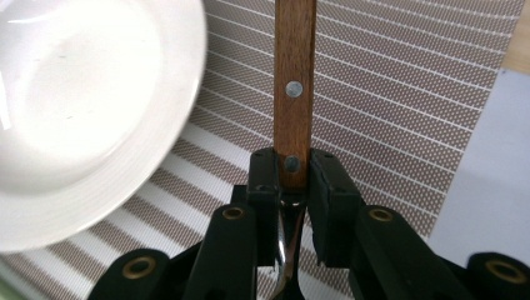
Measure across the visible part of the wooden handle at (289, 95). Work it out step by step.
Physical size ~ 1.1 cm
Edges: (274, 95), (311, 95)
Size in pixels = 311 - 274 = 37 px
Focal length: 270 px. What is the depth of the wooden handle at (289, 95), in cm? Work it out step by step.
Distance = focal length * physical size / size in pixels = 270 * 1.1 / 37 = 8.0 cm
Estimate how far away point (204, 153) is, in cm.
17.2
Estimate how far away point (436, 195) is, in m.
0.14
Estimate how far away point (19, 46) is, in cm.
20.2
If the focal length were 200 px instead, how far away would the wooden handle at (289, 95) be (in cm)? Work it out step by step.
Distance = focal length * physical size / size in pixels = 200 * 1.1 / 37 = 5.9 cm
